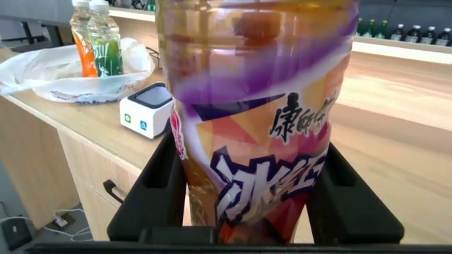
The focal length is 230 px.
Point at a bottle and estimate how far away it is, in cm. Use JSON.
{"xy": [102, 27], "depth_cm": 51.1}
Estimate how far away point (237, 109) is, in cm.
6.5
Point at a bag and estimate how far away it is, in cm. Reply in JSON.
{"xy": [43, 70], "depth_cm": 60.8}
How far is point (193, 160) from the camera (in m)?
0.080
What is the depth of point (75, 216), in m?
1.382
